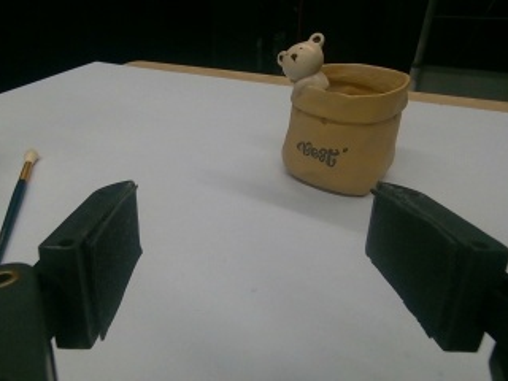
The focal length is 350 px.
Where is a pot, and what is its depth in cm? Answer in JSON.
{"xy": [343, 126], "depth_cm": 22.5}
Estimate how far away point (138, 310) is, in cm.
18.8
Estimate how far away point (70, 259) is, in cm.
6.8
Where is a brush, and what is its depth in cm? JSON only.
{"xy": [13, 208], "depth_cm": 27.2}
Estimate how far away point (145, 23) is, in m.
1.182
